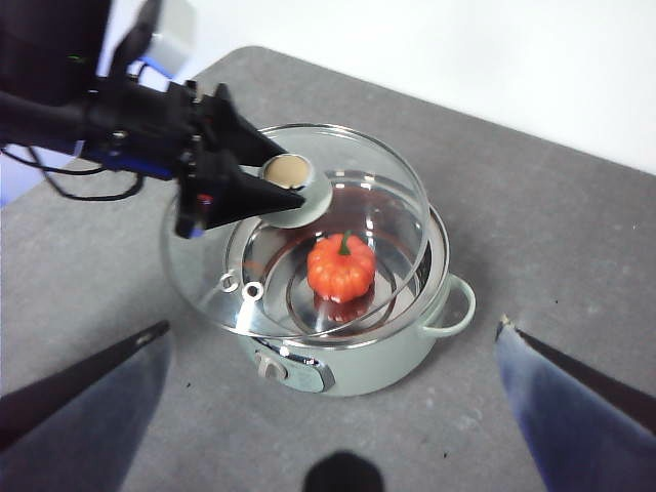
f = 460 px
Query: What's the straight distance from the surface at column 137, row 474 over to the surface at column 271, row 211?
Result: Straight line: 326 mm.
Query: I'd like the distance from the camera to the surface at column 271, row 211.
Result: Somewhere near 398 mm.
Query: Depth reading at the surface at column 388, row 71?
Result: 864 mm from the camera.
